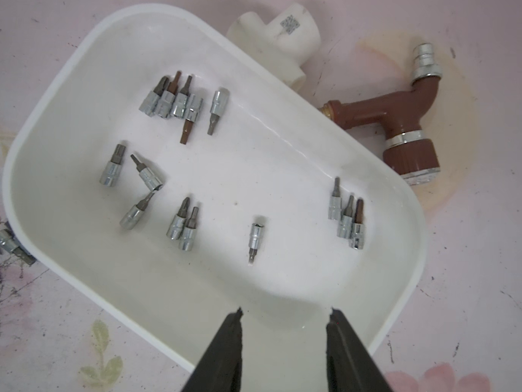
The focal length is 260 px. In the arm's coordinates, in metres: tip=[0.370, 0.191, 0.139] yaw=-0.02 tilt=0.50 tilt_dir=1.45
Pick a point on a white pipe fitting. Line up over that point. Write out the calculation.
White pipe fitting: pixel (284, 43)
Going straight down, the gripper lands at: (274, 248)
Gap right in the picture ≈ 0.004 m
Gap up in the picture ≈ 0.145 m
Picture right, in the arm's axes = (cos(yaw), sin(yaw)) = (cos(-0.02), sin(-0.02)) = (1.000, -0.020)
Picture up, in the arm's axes = (-sin(yaw), cos(yaw)) = (0.020, 1.000)
Move = gap right · picture right + gap up · picture up = 0.004 · (1.000, -0.020) + 0.145 · (0.020, 1.000) = (0.007, 0.145) m
Target = tip + move = (0.370, 0.191) + (0.007, 0.145) = (0.377, 0.336) m
Length of the move = √(0.007² + 0.145²) = 0.145 m
Lined up already (within 0.02 m)? 0.145 ≥ 0.02, so no
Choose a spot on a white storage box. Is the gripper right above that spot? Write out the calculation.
White storage box: pixel (276, 177)
Going straight down, the gripper lands at: (274, 248)
Gap right in the picture ≈ 0.001 m
Gap up in the picture ≈ 0.056 m
Picture right, in the arm's axes = (cos(yaw), sin(yaw)) = (cos(-0.02), sin(-0.02)) = (1.000, -0.020)
Picture up, in the arm's axes = (-sin(yaw), cos(yaw)) = (0.020, 1.000)
Move = gap right · picture right + gap up · picture up = 0.001 · (1.000, -0.020) + 0.056 · (0.020, 1.000) = (0.002, 0.056) m
Target = tip + move = (0.370, 0.191) + (0.002, 0.056) = (0.372, 0.247) m
Length of the move = √(0.002² + 0.056²) = 0.056 m
Lined up (within 0.02 m)? 0.056 ≥ 0.02, so no
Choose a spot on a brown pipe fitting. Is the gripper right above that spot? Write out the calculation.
Brown pipe fitting: pixel (394, 114)
Going straight down, the gripper lands at: (274, 248)
Gap right in the picture ≈ 0.092 m
Gap up in the picture ≈ 0.103 m
Picture right, in the arm's axes = (cos(yaw), sin(yaw)) = (cos(-0.02), sin(-0.02)) = (1.000, -0.020)
Picture up, in the arm's axes = (-sin(yaw), cos(yaw)) = (0.020, 1.000)
Move = gap right · picture right + gap up · picture up = 0.092 · (1.000, -0.020) + 0.103 · (0.020, 1.000) = (0.094, 0.101) m
Target = tip + move = (0.370, 0.191) + (0.094, 0.101) = (0.464, 0.292) m
Length of the move = √(0.094² + 0.101²) = 0.138 m
Lined up (within 0.02 m)? 0.138 ≥ 0.02, so no
